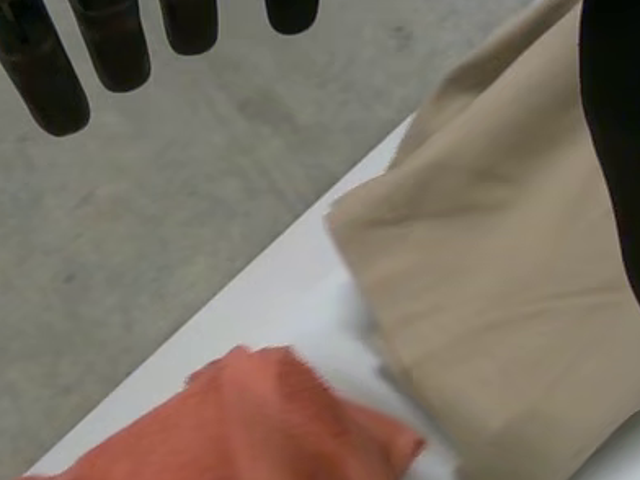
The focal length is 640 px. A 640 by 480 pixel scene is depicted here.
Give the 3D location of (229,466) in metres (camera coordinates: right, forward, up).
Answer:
(-0.040, 0.274, -0.099)

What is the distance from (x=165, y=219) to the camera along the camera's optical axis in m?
0.58

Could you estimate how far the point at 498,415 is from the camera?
22.7 cm

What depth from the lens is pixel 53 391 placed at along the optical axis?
1.779ft

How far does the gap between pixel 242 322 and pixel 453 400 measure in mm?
267

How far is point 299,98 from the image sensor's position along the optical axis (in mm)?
643

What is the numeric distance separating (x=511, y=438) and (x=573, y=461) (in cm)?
2.5

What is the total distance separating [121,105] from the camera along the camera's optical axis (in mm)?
565

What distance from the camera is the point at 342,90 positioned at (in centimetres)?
66.5

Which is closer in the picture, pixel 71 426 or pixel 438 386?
pixel 438 386

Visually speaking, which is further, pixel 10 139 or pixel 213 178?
pixel 213 178

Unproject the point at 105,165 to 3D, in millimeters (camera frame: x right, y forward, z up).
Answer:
(-188, 560, 65)

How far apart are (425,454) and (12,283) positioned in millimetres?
414

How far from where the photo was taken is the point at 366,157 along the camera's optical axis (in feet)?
2.18

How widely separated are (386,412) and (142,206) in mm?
367

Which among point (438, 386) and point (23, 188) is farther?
point (23, 188)

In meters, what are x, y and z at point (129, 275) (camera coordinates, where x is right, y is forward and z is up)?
(-0.170, 0.571, -0.032)

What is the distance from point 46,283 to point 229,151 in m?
0.20

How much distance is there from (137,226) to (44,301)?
102mm

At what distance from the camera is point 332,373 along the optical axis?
13.17 inches

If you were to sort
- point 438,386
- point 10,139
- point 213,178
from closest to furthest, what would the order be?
point 438,386 < point 10,139 < point 213,178

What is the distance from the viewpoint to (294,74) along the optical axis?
0.64m

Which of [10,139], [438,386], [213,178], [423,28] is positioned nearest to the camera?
[438,386]
